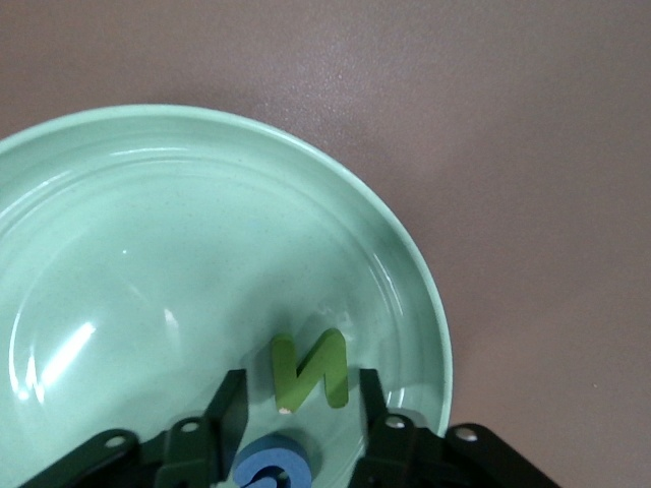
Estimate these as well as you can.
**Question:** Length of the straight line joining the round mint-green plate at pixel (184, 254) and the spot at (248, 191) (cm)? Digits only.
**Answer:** 3.4

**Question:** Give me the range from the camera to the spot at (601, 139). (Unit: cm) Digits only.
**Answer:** 16.4

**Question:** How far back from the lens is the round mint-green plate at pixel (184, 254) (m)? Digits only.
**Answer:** 0.147

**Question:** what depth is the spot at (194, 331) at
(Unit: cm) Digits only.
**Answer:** 15.2

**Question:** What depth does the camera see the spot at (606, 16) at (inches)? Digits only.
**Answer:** 6.2

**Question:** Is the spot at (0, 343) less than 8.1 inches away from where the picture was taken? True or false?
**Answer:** True.

